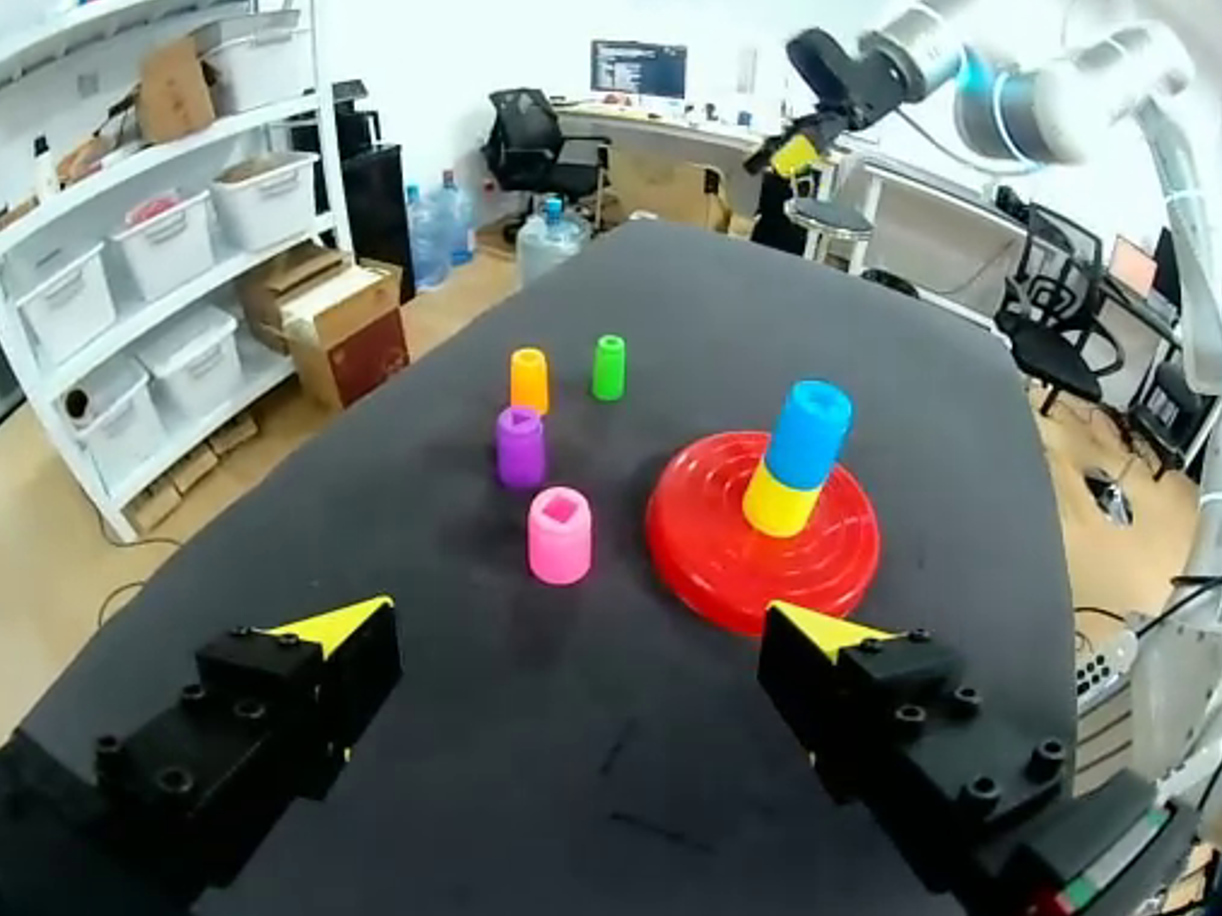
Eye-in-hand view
- Which way in the image, up or down, should the robot move the green cylinder seen at x=613, y=348 to put it at the pink cylinder seen at x=557, y=512?
- down
- In camera terms, the target is the green cylinder seen at x=613, y=348: what left/right, up/down and forward/back move should the purple cylinder seen at x=521, y=427 make to get there? In cm, please. No need to be exact.
- right 7 cm, up 7 cm and forward 9 cm
- Would the pink cylinder seen at x=557, y=512 be too wide for fingers opened to 6 cm?
- no
